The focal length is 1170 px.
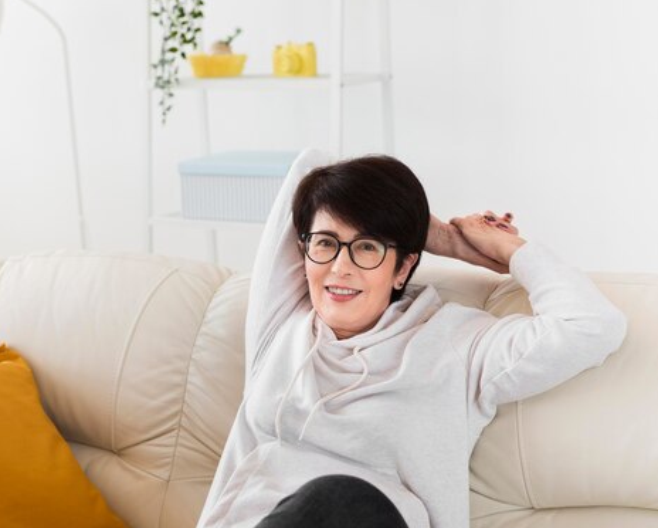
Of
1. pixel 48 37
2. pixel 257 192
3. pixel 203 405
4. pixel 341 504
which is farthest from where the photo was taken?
pixel 48 37

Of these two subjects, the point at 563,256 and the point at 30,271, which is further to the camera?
the point at 563,256

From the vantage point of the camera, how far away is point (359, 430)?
5.68ft

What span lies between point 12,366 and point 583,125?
1.70 metres

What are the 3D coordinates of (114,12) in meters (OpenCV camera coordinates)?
(-0.67, -0.78, 3.67)

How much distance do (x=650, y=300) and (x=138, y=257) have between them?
0.97 metres

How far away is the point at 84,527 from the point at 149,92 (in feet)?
5.34

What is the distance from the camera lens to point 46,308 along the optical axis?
2.21 meters

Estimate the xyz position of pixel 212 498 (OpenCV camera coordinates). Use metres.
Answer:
(-0.18, 0.36, 1.78)

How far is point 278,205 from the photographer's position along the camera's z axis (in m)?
1.96

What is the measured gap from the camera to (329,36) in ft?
11.1

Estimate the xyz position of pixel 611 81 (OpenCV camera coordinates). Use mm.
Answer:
(740, -476, 3066)

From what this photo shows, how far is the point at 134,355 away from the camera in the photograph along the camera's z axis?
6.92ft

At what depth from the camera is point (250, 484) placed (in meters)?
1.73

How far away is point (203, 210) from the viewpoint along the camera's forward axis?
3.21m

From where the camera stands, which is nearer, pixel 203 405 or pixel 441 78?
pixel 203 405

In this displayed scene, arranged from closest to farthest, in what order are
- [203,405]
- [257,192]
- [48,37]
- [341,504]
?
[341,504]
[203,405]
[257,192]
[48,37]

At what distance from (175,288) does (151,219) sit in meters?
1.29

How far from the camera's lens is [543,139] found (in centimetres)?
318

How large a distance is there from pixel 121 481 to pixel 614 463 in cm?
89

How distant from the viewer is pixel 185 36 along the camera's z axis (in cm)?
321

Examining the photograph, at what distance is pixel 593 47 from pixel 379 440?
1694 mm

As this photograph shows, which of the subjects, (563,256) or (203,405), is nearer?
(203,405)
